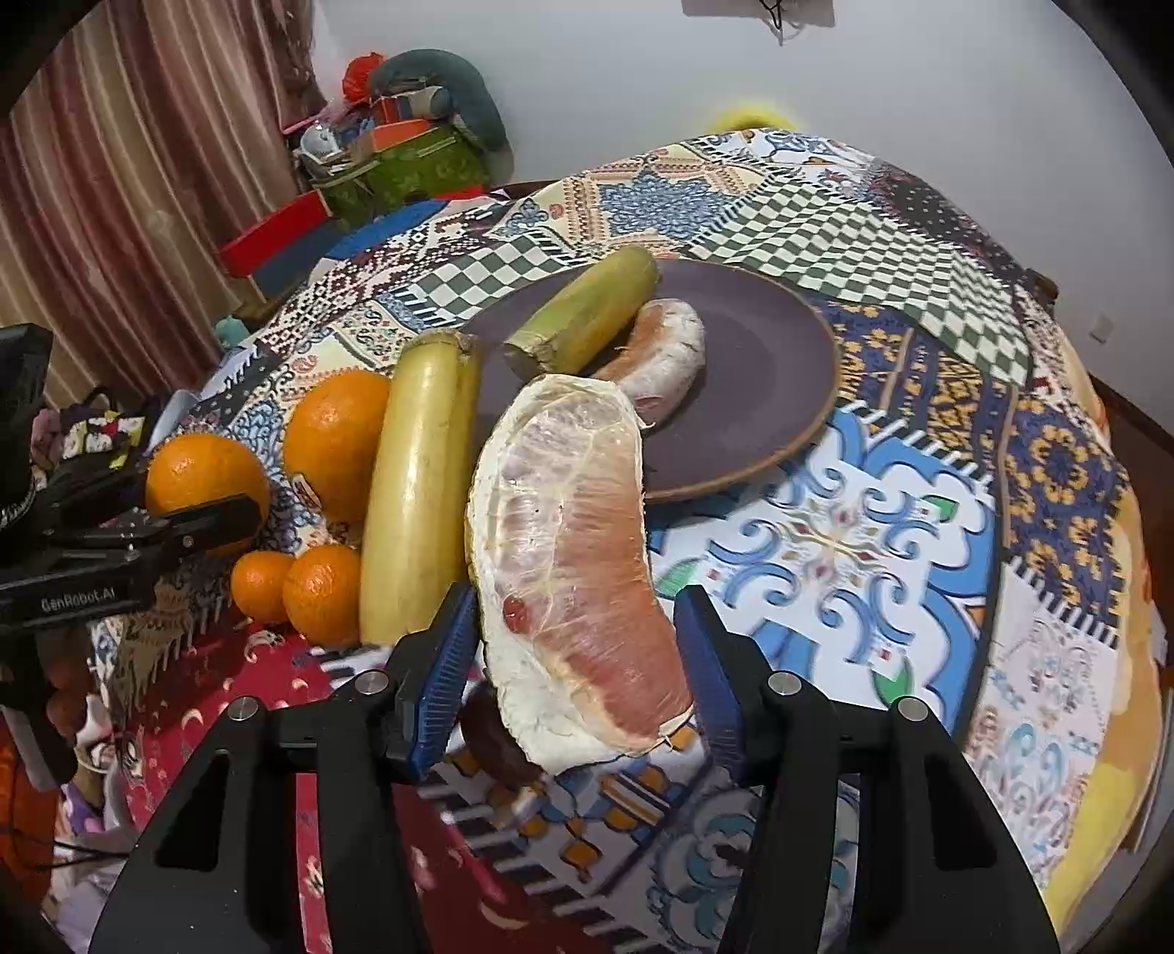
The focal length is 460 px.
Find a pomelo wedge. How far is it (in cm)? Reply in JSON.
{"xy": [580, 643], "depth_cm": 10.2}
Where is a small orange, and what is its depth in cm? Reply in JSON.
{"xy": [320, 591], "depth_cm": 12.6}
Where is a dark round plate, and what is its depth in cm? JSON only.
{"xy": [764, 392], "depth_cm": 17.2}
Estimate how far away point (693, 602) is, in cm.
10.3
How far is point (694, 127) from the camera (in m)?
0.98
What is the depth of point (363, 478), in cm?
15.4
